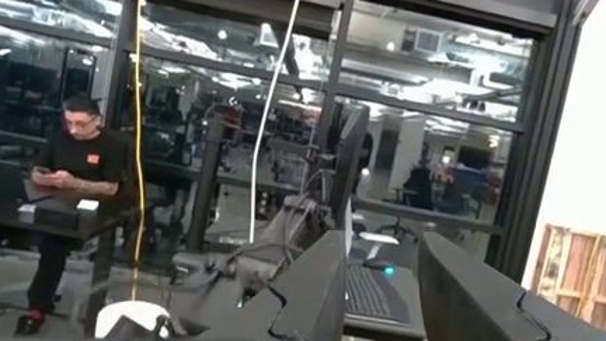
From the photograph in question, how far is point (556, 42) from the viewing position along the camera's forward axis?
0.740m

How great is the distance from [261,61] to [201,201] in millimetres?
2405

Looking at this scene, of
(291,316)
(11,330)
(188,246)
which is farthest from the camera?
(11,330)

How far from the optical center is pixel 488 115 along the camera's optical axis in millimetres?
3615

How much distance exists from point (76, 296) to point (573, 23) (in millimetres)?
2941

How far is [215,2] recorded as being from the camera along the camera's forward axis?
10.923 feet

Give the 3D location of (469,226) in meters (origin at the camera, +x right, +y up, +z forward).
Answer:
(1.381, -0.466, 3.672)

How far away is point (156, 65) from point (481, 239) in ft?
9.614

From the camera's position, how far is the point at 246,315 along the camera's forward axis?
0.066m

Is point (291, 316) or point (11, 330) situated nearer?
point (291, 316)

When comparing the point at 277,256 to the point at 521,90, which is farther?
the point at 521,90

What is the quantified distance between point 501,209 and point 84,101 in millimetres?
3145

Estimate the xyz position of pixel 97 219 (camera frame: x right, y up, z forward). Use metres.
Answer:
(-0.942, -0.227, 2.162)

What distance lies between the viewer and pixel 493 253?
3.632m

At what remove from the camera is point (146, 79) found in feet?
11.536

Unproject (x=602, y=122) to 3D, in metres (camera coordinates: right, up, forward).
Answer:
(2.230, 0.356, 3.201)

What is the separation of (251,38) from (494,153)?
215.4cm

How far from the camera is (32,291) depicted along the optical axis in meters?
2.406

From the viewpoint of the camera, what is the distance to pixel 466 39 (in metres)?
3.554

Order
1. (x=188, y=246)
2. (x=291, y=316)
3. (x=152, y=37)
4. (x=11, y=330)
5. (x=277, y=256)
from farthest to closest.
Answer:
(x=152, y=37) > (x=11, y=330) > (x=188, y=246) > (x=277, y=256) > (x=291, y=316)

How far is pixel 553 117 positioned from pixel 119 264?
263.7 cm

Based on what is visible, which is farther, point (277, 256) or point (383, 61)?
point (383, 61)

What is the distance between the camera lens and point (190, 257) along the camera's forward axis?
1267 millimetres
